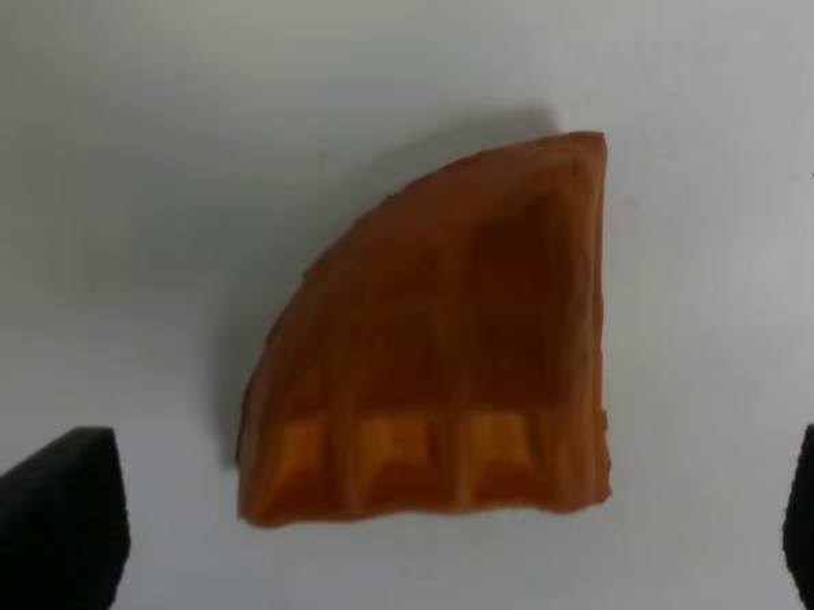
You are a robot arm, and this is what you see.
[request] How close are the fingertips to the waffle, distance-wise? Round it.
[reply] 5 centimetres
